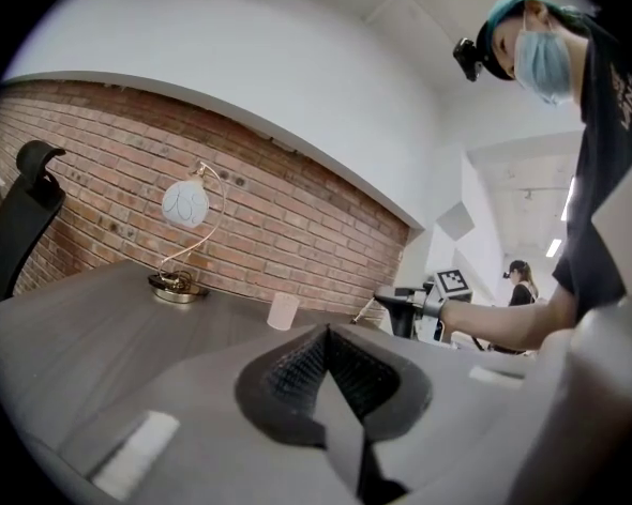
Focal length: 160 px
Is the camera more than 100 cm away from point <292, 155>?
nope
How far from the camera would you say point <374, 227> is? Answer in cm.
91.4
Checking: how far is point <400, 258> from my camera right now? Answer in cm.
104.3
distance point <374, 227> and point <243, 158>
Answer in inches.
30.2
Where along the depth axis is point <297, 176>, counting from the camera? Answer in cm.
69.3
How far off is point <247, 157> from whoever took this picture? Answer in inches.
23.5
